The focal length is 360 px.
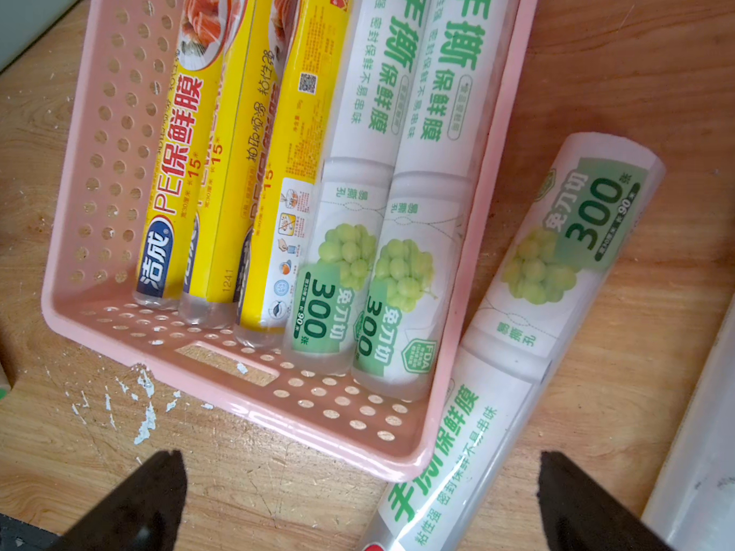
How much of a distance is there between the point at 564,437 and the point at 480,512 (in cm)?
6.9

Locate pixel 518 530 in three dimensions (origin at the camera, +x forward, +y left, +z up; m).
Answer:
(0.226, -0.093, -0.147)

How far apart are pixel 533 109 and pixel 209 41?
0.220 m

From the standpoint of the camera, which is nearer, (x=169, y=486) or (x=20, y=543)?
(x=169, y=486)

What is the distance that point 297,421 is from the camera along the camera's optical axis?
0.178 metres

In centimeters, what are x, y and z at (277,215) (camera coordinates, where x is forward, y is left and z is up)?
(22.7, 5.7, 3.5)

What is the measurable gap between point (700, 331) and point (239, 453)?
31.3 centimetres

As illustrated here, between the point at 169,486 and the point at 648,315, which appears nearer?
the point at 169,486

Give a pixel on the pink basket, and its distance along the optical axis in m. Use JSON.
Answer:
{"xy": [219, 366], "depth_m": 0.213}

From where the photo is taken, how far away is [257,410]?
0.183m

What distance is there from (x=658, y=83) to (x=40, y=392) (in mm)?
549

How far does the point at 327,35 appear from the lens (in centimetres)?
22.0

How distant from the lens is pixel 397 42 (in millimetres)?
200

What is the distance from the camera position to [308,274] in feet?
0.698

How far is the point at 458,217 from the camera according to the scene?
0.631 ft

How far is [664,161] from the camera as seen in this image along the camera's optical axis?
201mm

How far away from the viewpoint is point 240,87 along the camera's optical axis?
235mm
